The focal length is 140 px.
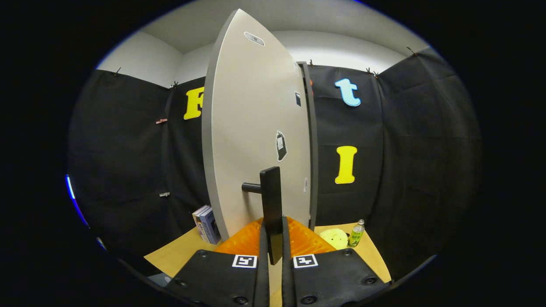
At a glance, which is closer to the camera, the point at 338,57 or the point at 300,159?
the point at 300,159

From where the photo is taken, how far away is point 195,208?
103.6 cm

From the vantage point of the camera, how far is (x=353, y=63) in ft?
3.180

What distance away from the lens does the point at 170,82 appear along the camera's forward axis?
103.8cm

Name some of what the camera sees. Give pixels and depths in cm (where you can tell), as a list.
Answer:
- black upright bar handle [271,201]
- green bottle [356,233]: 52.0 cm

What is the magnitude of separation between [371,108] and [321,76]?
0.522m

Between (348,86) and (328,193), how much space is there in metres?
1.042

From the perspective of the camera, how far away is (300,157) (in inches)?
13.21

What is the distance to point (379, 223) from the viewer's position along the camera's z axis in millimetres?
839

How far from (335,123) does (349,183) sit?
56.1 cm

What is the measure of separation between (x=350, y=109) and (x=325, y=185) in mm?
728

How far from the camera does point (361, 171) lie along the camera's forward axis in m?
0.985

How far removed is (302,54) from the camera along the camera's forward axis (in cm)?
106.0

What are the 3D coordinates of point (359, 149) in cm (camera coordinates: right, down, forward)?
(67.2, -4.4, 98.2)

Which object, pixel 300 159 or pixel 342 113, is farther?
pixel 342 113

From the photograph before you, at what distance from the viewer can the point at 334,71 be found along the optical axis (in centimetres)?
98.5

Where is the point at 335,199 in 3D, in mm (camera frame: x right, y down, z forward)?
(504, 425, 1027)

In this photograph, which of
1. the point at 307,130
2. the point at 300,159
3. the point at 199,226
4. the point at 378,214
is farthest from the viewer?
the point at 378,214
